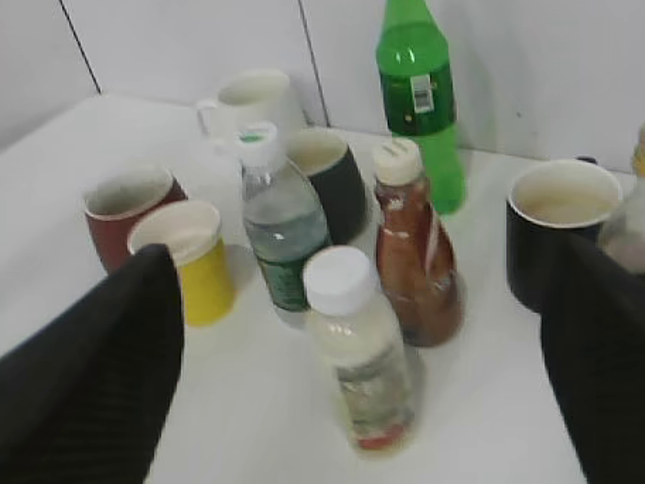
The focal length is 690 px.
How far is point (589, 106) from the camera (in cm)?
61.8
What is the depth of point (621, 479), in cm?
9.0
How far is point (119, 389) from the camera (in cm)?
9.5
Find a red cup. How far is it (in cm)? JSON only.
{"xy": [140, 190], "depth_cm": 59.4}
